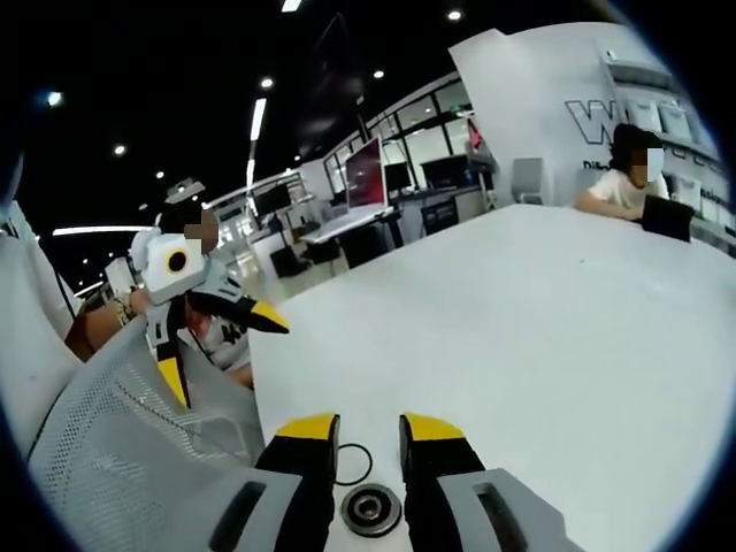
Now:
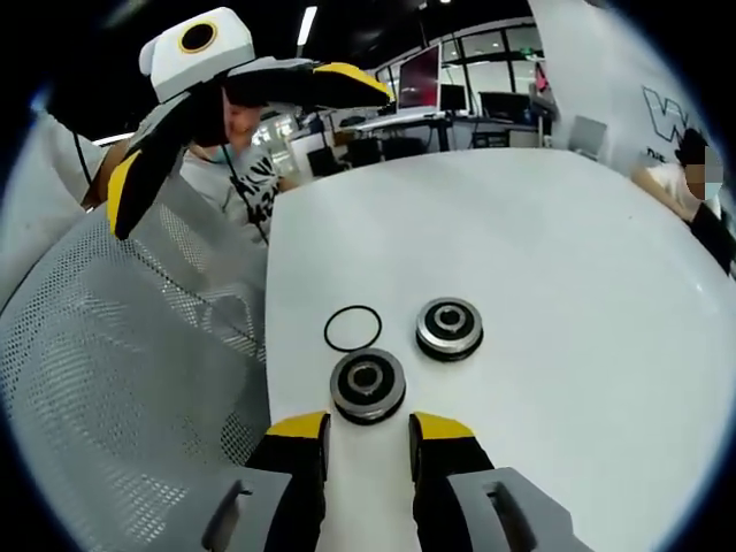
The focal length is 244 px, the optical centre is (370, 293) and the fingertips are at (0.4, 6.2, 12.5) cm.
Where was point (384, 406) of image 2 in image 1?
[386, 523]
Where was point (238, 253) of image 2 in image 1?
[218, 379]
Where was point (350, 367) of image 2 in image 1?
[355, 500]
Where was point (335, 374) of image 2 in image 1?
[344, 504]
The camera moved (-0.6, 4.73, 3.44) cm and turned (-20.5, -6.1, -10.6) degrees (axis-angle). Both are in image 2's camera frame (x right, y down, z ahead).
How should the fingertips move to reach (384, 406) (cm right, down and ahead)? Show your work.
Match in image 1: (386, 523)
Lens distortion: too large to triangulate
Depth ≈ 11.5 cm
Right of the camera ≈ 0.7 cm
Down from the camera ≈ 5.8 cm
From the fingertips = (right, down, depth) - fingertips = (0.7, 5.8, 11.5) - (0.4, 6.2, 12.5) = (0.3, -0.4, -1.0) cm
Between the fingers? yes
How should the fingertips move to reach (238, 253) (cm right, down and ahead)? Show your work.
Match in image 1: (218, 379)
Lens distortion: too large to triangulate
Depth ≈ 26.4 cm
Right of the camera ≈ -16.1 cm
Down from the camera ≈ -4.9 cm
From the fingertips = (right, down, depth) - fingertips = (-16.1, -4.9, 26.4) - (0.4, 6.2, 12.5) = (-16.5, -11.1, 13.9) cm
Between the fingers? no
